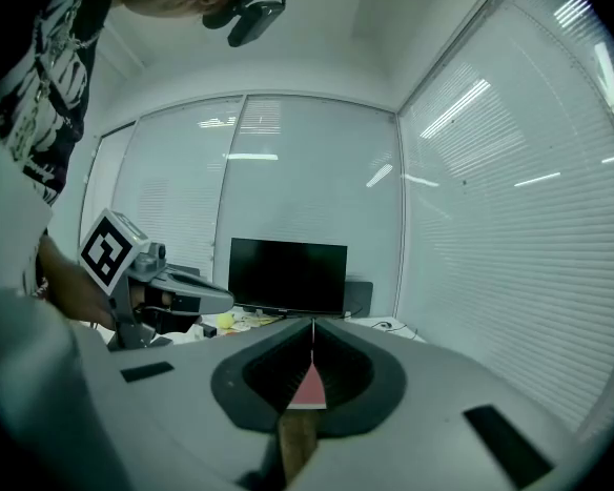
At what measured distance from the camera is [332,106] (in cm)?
99.3

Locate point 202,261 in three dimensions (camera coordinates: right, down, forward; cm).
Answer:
(-69.3, 10.6, 94.5)

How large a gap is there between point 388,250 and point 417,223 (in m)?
0.26

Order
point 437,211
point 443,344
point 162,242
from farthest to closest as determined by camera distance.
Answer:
point 162,242 → point 437,211 → point 443,344

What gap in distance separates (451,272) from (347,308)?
0.62m

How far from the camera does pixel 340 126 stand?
0.99 m

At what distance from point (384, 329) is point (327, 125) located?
55.35 inches

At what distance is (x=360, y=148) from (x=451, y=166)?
24.31 inches

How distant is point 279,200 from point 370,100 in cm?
113.8

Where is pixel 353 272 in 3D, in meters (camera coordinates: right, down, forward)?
(0.299, 0.176, 0.985)

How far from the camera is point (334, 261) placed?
0.80 metres

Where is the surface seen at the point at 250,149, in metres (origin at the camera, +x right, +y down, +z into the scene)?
(-0.392, -0.660, 0.968)

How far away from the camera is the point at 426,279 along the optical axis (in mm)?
760

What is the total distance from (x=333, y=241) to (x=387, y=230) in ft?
1.25

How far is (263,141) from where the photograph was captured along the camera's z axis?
971mm

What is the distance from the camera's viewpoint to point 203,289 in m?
0.17

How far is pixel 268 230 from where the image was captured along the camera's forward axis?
0.97 m

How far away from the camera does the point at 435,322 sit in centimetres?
63.5

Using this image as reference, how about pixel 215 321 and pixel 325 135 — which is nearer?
pixel 215 321

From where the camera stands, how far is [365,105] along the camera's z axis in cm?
100.2

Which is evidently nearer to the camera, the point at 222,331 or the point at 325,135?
the point at 222,331

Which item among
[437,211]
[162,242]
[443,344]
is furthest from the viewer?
[162,242]

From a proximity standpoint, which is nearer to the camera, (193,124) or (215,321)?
(215,321)
